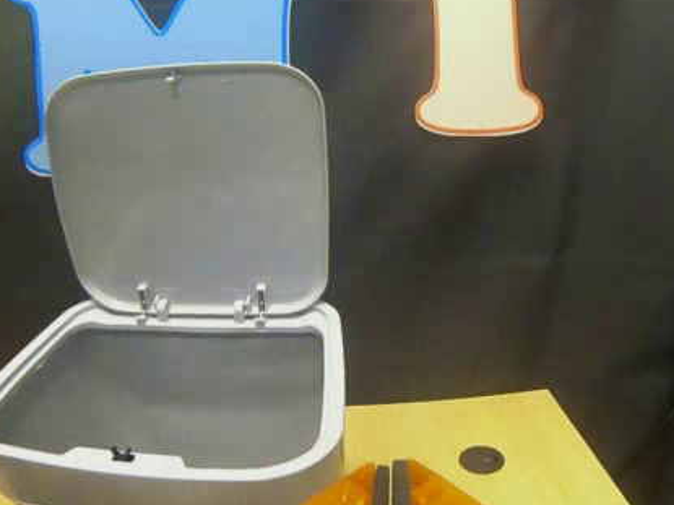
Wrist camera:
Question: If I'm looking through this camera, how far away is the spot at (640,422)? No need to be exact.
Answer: About 76 centimeters.

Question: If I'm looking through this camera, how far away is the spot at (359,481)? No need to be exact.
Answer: About 14 centimeters.

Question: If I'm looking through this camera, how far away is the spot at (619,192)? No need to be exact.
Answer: About 63 centimeters.

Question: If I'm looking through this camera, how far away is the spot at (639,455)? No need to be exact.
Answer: About 78 centimeters.

